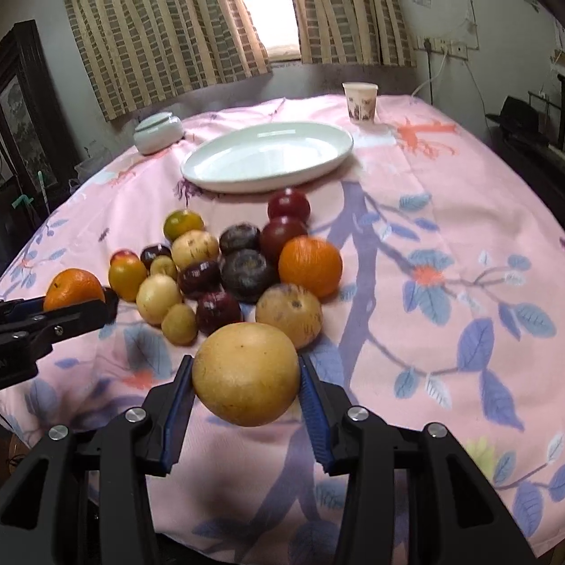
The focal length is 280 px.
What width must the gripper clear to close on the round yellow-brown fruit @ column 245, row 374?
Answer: 4.2 cm
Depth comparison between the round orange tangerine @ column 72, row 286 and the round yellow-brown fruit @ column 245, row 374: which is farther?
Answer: The round orange tangerine
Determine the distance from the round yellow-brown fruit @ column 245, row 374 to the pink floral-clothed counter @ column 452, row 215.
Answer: 26.5 cm
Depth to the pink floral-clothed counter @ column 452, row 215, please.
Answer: 21.5 cm
